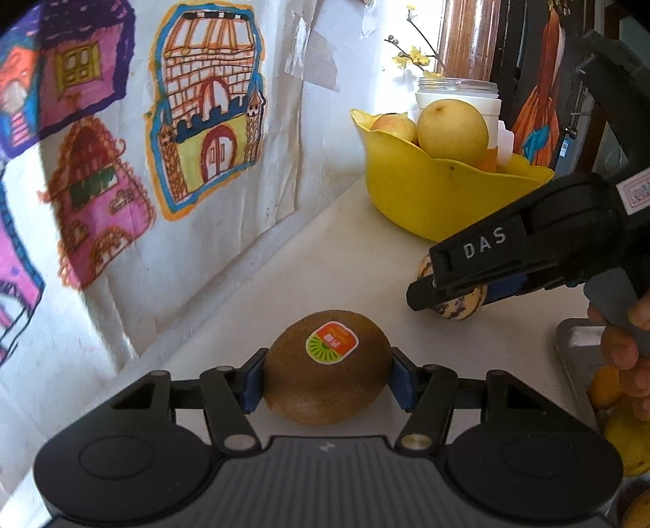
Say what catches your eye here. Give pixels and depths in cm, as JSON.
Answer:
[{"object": "big yellow pear", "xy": [453, 132], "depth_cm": 17.7}, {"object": "yellow bowl", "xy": [447, 195], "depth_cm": 21.9}, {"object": "white counter", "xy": [345, 260], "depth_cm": 24.7}, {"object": "white jar", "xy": [459, 94], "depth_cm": 19.7}, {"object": "brown kiwi", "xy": [325, 366], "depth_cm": 11.3}, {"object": "grey tray", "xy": [569, 353], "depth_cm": 17.7}]

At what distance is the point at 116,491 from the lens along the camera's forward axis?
35 mm

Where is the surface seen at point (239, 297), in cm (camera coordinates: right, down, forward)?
(-6.0, 1.2, 20.0)

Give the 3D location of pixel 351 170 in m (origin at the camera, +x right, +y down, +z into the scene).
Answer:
(0.028, -0.130, 0.338)

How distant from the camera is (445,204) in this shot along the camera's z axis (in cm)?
22.8

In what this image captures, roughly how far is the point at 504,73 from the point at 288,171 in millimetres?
575

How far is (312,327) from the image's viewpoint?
0.126 metres

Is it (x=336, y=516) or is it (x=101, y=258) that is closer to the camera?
(x=336, y=516)

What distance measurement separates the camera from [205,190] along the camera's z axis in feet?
0.451

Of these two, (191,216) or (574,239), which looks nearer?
(574,239)

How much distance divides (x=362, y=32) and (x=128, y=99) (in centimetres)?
25.9

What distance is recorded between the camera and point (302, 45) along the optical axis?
0.164 metres

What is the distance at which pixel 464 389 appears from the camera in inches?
3.44

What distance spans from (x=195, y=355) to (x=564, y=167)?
76.57 inches

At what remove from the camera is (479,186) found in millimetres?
200

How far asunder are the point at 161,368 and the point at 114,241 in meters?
0.086

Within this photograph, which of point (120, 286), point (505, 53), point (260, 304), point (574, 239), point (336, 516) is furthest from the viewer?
point (505, 53)

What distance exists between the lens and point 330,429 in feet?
0.451
